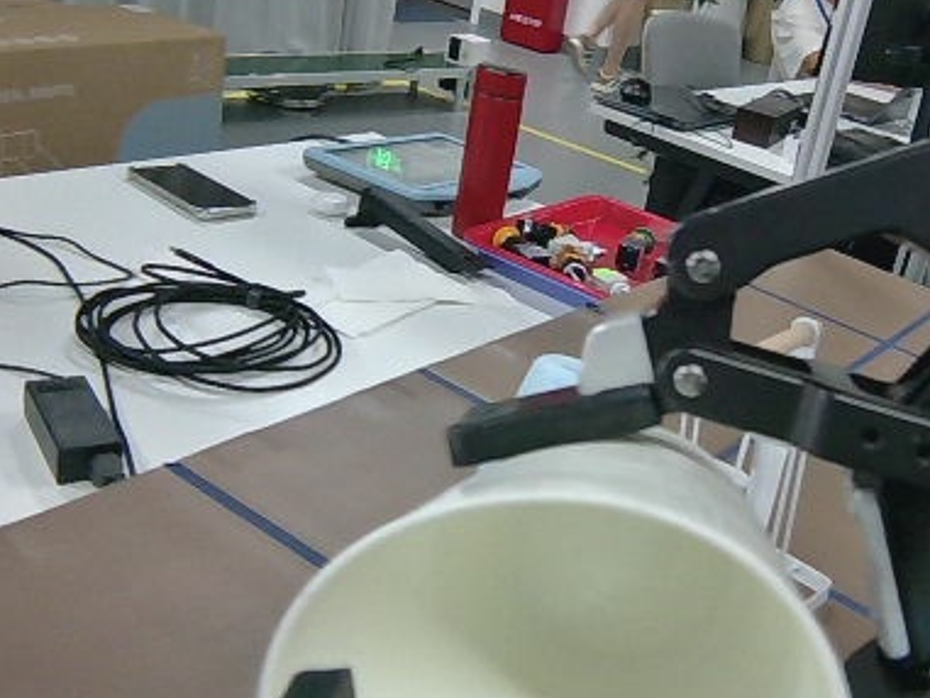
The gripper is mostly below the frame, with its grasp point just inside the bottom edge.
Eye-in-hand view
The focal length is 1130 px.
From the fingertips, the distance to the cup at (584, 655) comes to 4.5 cm.
